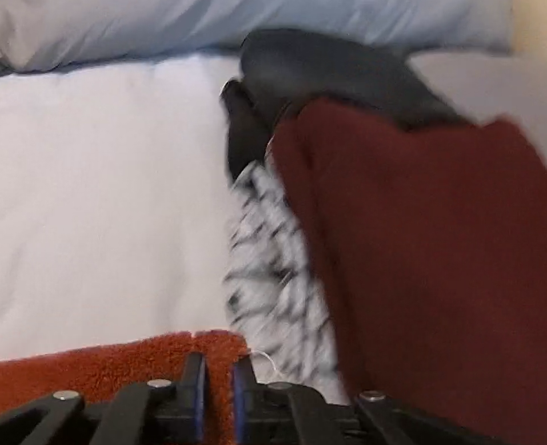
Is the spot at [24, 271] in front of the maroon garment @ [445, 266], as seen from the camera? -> No.
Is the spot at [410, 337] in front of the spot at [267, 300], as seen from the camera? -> Yes.
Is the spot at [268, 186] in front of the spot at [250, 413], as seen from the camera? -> No.
